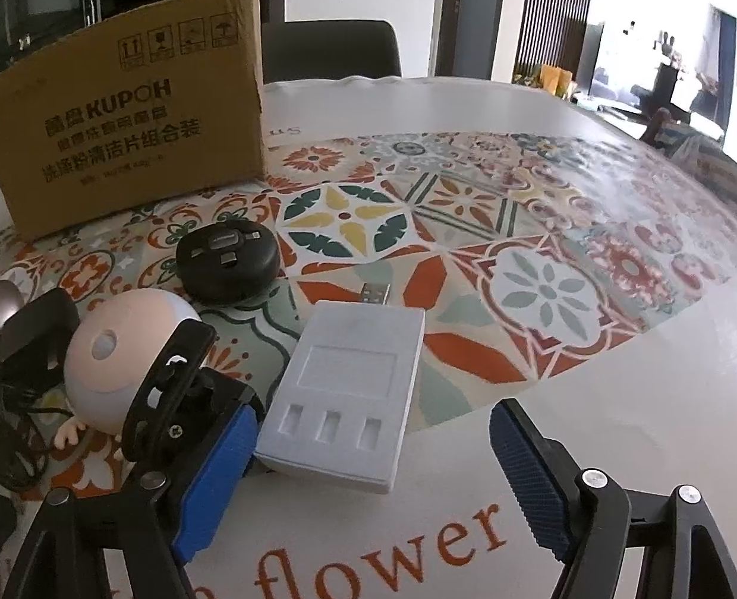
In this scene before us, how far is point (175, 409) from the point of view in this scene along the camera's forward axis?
9.5cm

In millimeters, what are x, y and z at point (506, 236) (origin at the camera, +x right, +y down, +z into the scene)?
(91, -42, 228)

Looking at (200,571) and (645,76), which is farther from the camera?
(645,76)

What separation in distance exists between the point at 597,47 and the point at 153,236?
339.9 cm

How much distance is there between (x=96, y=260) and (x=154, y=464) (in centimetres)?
18.0

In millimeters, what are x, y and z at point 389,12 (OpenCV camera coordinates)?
(76, -1113, 1100)

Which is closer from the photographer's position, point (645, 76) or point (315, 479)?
point (315, 479)

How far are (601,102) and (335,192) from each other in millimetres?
3361

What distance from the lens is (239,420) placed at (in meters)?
0.10

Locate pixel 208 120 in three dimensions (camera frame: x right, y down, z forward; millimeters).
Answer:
(-106, -119, 207)

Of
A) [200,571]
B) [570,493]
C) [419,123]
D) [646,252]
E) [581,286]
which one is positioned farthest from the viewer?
[419,123]

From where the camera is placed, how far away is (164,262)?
197 mm

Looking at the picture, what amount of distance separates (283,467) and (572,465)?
86 mm

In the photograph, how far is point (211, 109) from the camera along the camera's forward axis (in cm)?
20.2

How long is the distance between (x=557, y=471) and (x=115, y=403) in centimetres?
14.1

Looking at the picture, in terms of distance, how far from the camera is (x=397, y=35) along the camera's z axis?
1182mm

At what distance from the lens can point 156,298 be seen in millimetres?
136

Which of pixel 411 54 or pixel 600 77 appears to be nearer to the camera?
pixel 411 54

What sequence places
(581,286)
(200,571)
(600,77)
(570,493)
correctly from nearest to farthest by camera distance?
(570,493)
(200,571)
(581,286)
(600,77)

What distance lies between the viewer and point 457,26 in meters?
2.70

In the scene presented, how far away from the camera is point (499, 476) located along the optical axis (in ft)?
0.40

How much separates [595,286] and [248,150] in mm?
249

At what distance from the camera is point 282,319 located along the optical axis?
171 millimetres
